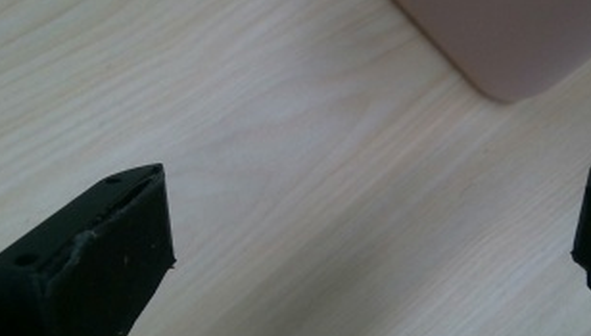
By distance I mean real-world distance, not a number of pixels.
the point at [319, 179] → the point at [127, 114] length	87mm.
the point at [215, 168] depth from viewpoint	178mm.
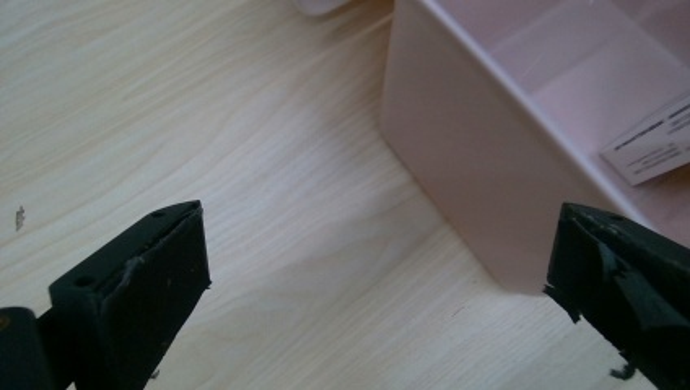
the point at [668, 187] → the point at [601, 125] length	56mm.
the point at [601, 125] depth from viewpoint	237mm.
